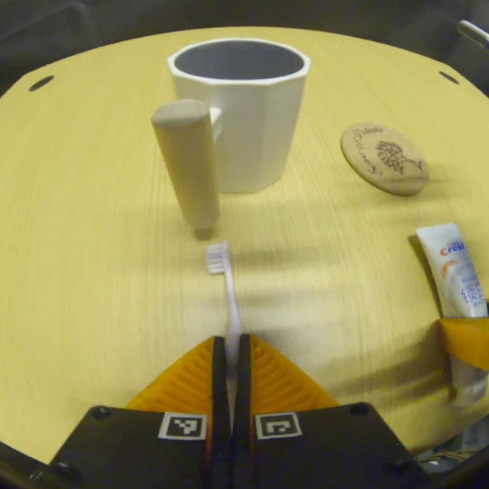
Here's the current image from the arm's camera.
The depth of the white cup is 0.16 m.
The width of the short wooden handle seen at (x=181, y=117) is 0.02 m.
Between the short wooden handle seen at (x=181, y=117) and the toothbrush, the nearer to the camera turns out to be the short wooden handle.
